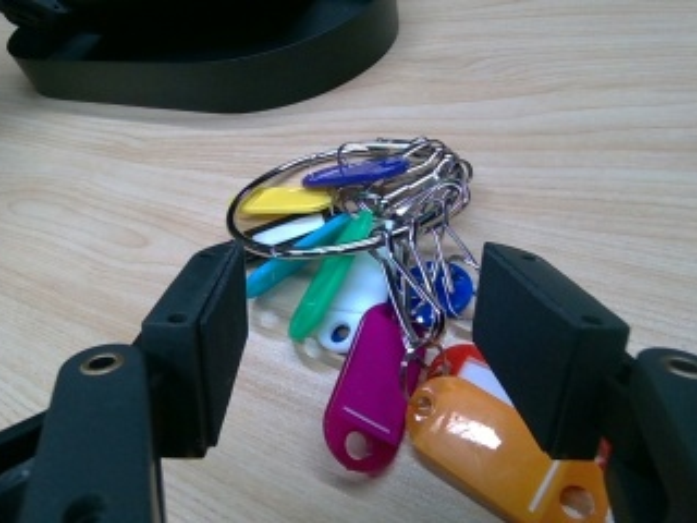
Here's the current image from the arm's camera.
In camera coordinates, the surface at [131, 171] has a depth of 23.7 centimetres.
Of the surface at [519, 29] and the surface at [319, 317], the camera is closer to the surface at [319, 317].
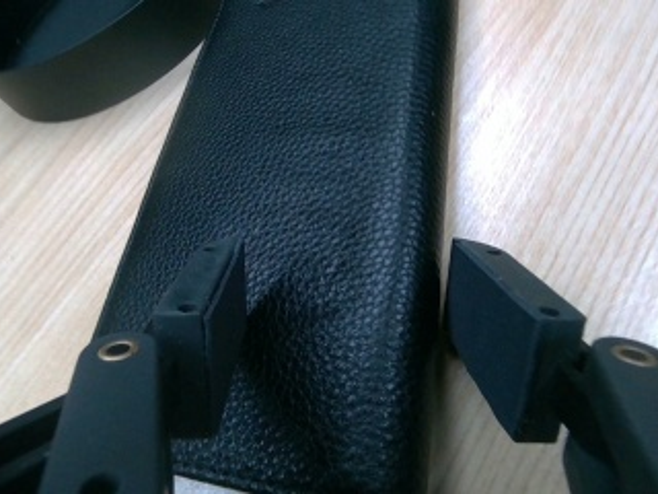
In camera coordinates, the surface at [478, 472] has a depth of 9.6 centimetres.
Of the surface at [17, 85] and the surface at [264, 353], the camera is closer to the surface at [264, 353].
